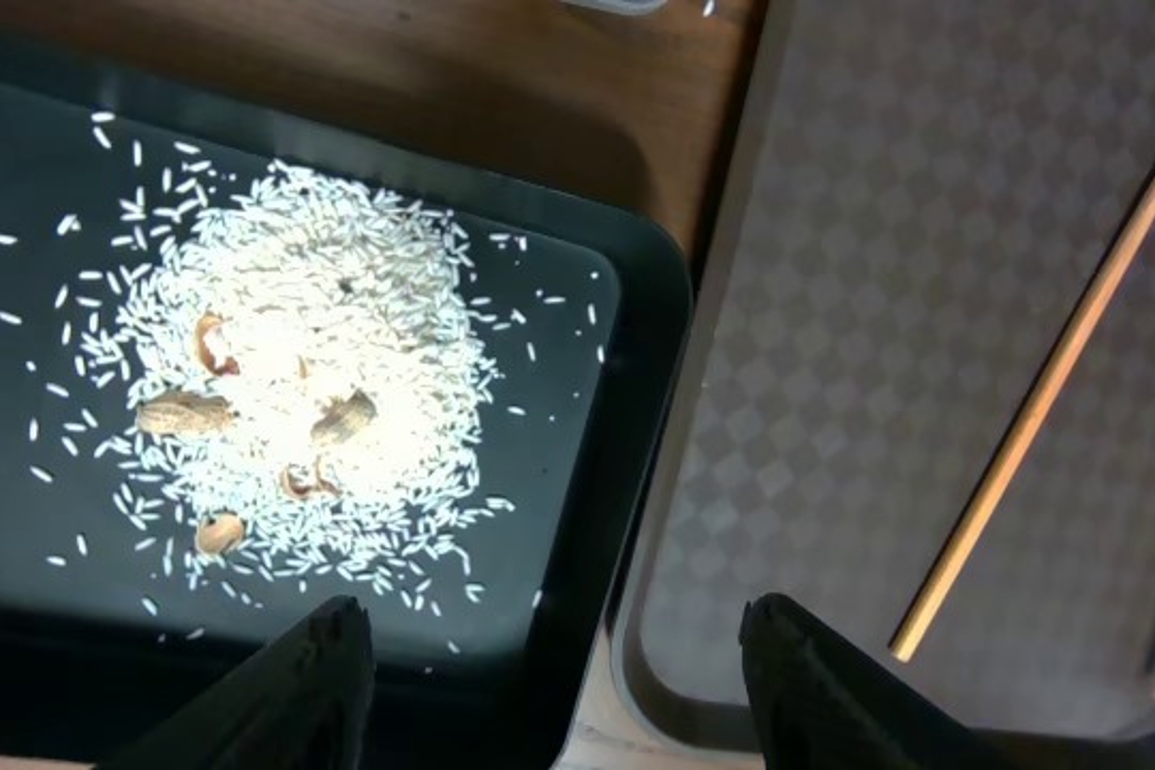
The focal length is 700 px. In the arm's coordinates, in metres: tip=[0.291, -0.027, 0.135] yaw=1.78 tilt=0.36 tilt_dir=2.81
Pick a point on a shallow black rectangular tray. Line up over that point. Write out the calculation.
Shallow black rectangular tray: pixel (22, 666)
Going straight down, the gripper lands at: (469, 424)
Gap right in the image ≈ -0.139 m
Gap up in the image ≈ -0.073 m
Image right, in the arm's axes = (cos(yaw), sin(yaw)) = (cos(1.78), sin(1.78)) = (-0.208, 0.978)
Image up, in the arm's axes = (-sin(yaw), cos(yaw)) = (-0.978, -0.208)
Move = gap right · image right + gap up · image up = -0.139 · (-0.208, 0.978) + (-0.073) · (-0.978, -0.208) = (0.100, -0.121) m
Target = tip + move = (0.291, -0.027) + (0.100, -0.121) = (0.391, -0.148) m
Length of the move = √(0.100² + (-0.121)²) = 0.157 m
Lined up to begin with (within 0.02 m)? 0.157 ≥ 0.02, so no
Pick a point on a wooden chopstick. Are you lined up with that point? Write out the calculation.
Wooden chopstick: pixel (1100, 289)
Going straight down, the gripper lands at: (469, 424)
Gap right in the image ≈ 0.242 m
Gap up in the image ≈ 0.048 m
Image right, in the arm's axes = (cos(yaw), sin(yaw)) = (cos(1.78), sin(1.78)) = (-0.208, 0.978)
Image up, in the arm's axes = (-sin(yaw), cos(yaw)) = (-0.978, -0.208)
Move = gap right · image right + gap up · image up = 0.242 · (-0.208, 0.978) + 0.048 · (-0.978, -0.208) = (-0.097, 0.227) m
Target = tip + move = (0.291, -0.027) + (-0.097, 0.227) = (0.194, 0.200) m
Length of the move = √((-0.097)² + 0.227²) = 0.247 m
Lined up (within 0.02 m)? 0.247 ≥ 0.02, so no
